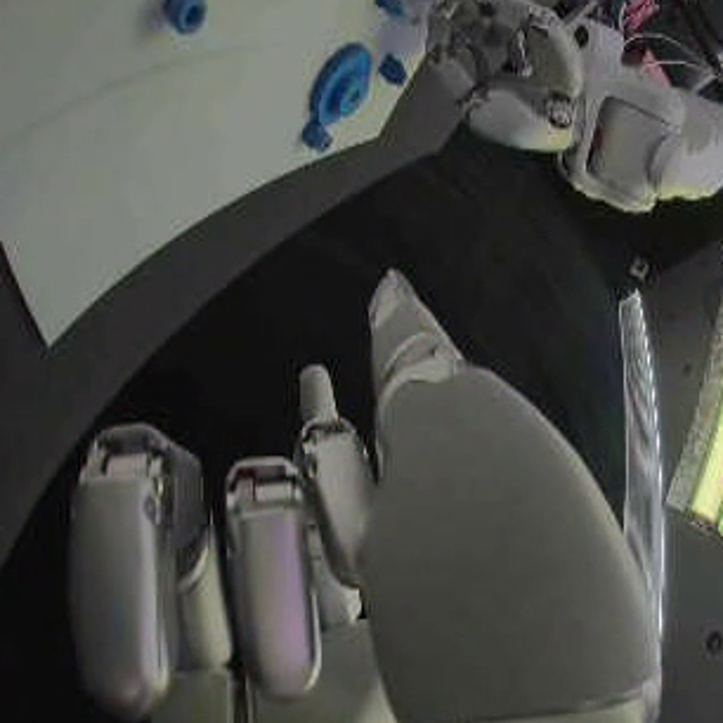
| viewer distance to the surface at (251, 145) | 22.3 centimeters |
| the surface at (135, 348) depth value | 26.5 centimeters |
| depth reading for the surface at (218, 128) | 18.1 centimeters |
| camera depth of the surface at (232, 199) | 25.3 centimeters |
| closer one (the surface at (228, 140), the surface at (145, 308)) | the surface at (228, 140) |
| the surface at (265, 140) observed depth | 23.3 centimeters |
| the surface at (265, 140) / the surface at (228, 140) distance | 4.3 centimeters |
